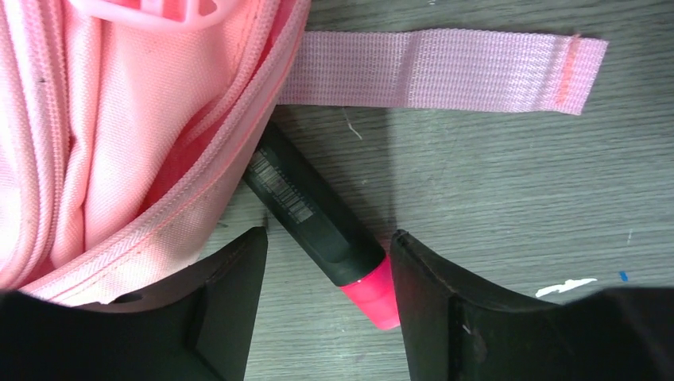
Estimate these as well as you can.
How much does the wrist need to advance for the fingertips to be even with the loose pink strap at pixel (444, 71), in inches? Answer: 1.2 in
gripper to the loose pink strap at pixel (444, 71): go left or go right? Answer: Right
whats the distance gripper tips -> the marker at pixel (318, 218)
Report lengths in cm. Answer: 1.7 cm
